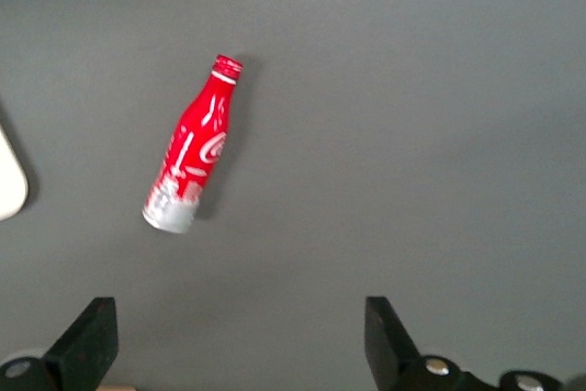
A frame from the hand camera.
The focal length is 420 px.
**Does the coke bottle come in narrower than 10 cm?
A: Yes
B: No**
A

**Give the horizontal direction the coke bottle has to move in to be centred in the image.
A: right
B: left**
A

